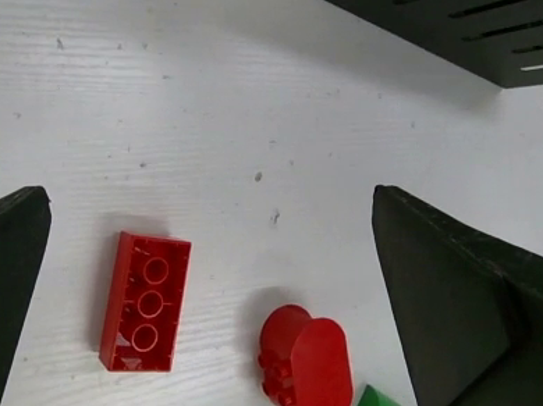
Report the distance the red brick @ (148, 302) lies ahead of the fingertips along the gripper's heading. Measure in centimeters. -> 2.3 centimeters
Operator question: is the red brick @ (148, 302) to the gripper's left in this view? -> yes
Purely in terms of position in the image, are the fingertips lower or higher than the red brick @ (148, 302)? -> higher
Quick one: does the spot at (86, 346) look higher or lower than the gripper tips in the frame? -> lower
